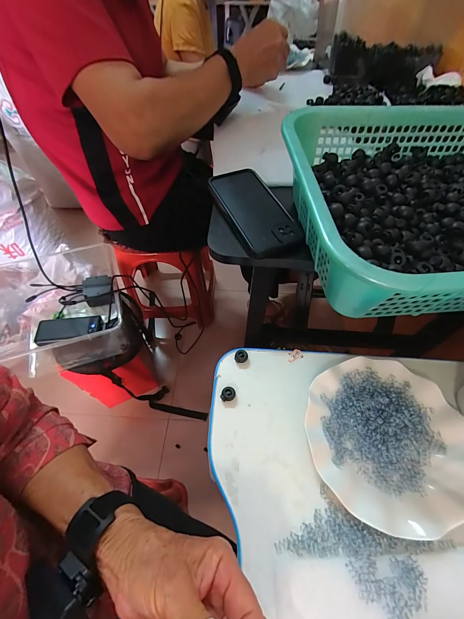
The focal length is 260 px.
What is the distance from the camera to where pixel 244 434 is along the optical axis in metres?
0.31

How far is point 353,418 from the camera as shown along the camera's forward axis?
1.010 feet

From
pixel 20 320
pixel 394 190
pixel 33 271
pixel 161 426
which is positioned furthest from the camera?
pixel 33 271

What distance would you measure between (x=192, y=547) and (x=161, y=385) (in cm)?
84.9

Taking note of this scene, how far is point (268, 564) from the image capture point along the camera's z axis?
243 millimetres

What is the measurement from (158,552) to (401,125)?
21.79 inches

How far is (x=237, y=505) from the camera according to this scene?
271mm

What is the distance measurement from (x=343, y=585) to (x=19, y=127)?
5.661ft

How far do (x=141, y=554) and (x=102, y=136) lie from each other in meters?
0.67

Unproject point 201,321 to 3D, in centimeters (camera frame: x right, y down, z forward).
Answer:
(-12.7, 5.7, 109.7)

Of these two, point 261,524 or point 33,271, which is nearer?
point 261,524

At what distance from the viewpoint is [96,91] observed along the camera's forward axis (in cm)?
38.4

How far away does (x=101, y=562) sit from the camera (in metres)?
0.21

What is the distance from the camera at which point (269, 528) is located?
25.8 cm

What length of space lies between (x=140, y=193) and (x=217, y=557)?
0.69 m

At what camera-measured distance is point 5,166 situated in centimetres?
102.5

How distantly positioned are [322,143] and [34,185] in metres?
1.23

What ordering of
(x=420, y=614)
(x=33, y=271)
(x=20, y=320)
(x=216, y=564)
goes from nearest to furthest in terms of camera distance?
(x=216, y=564) < (x=420, y=614) < (x=20, y=320) < (x=33, y=271)

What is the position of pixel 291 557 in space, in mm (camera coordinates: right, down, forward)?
(59, 244, 245)

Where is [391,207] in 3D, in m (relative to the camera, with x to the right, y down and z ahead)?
(0.201, -0.126, 0.338)

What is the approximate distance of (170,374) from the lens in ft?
3.38

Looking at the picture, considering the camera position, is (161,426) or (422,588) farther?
(161,426)

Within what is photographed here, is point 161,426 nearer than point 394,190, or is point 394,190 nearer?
point 394,190
